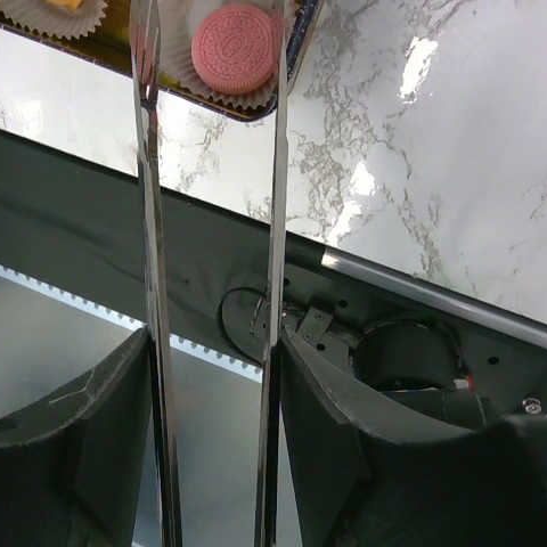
Question: A box must be placed so both the pink cookie at pixel (236, 48) and the black rail at pixel (29, 194) are to its right in the image. Which one should it sit just beside, the black rail at pixel (29, 194) or the pink cookie at pixel (236, 48)?
Answer: the black rail

Question: To make the black rail at pixel (29, 194) as far from the camera as the pink cookie at pixel (236, 48), which way would the black rail at pixel (29, 194) need to move, toward the camera or away from the camera?
Answer: toward the camera

Question: If a finger tracing straight across the picture must touch the black rail at pixel (29, 194) before the pink cookie at pixel (236, 48), does it start from the left or right?
Answer: left

Question: Suppose one were moved onto the camera's line of sight to the other, both keeping their distances. Which of the black rail at pixel (29, 194) or the pink cookie at pixel (236, 48) would be blocked?
Answer: the black rail

